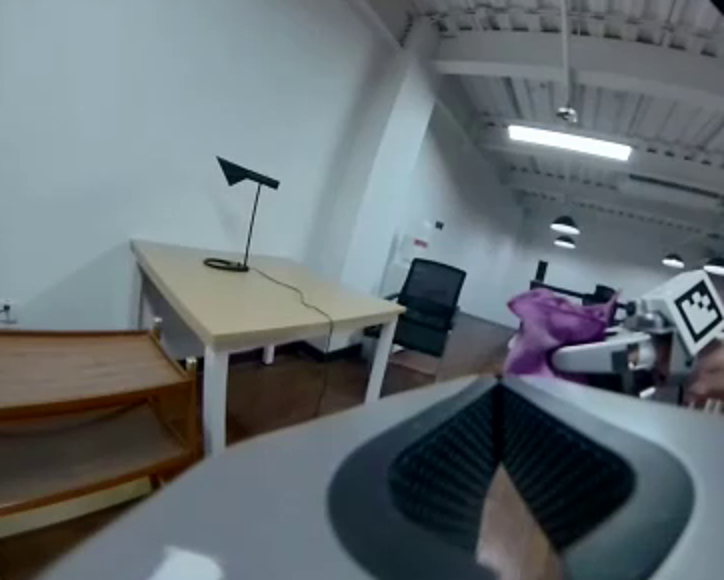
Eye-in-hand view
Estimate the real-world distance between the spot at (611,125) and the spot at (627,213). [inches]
76.9in
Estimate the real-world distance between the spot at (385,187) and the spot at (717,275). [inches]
226.7in
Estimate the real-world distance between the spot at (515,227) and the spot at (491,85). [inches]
101.6in
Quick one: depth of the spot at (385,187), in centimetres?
223.3cm
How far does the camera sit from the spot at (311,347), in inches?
91.6in
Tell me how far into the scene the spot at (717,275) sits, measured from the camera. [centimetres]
280.1cm
